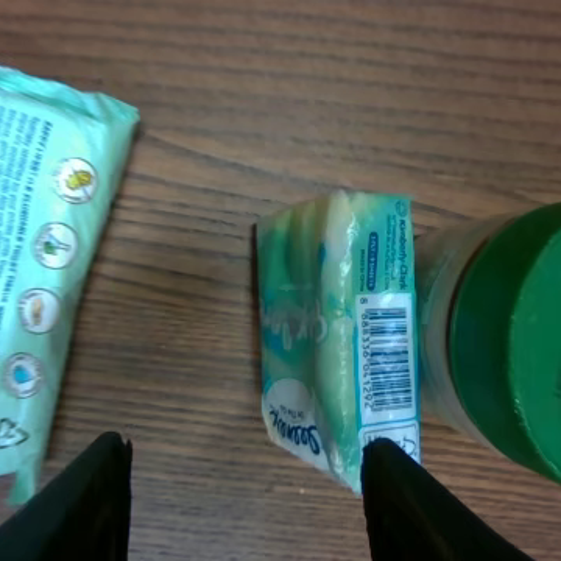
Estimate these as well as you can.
### distance camera the green packet at column 335, row 243
1: 10 inches
2: 5 inches
3: 7 inches
2

### What is the longest dimension of the green packet at column 335, row 243? Round it.
3 inches

